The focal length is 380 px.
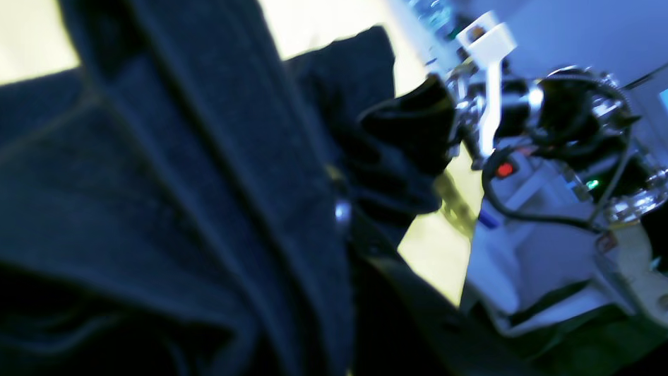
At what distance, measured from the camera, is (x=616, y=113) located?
14.73 inches

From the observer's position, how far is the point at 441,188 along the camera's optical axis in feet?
1.48

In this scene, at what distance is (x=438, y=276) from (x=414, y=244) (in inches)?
1.46

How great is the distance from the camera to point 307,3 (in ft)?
1.35

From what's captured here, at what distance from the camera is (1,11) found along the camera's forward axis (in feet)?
0.56

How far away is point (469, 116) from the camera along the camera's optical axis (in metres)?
0.37

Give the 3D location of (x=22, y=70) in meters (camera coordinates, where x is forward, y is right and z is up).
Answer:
(0.166, -0.144, 0.055)

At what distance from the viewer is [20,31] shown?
17.4cm

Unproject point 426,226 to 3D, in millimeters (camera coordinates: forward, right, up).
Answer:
(386, 89, -39)

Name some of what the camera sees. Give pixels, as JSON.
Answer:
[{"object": "fabric", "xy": [117, 202]}]

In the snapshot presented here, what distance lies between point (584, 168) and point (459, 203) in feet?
0.41

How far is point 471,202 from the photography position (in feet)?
1.65

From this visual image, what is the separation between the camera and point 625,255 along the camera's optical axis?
39.7 cm
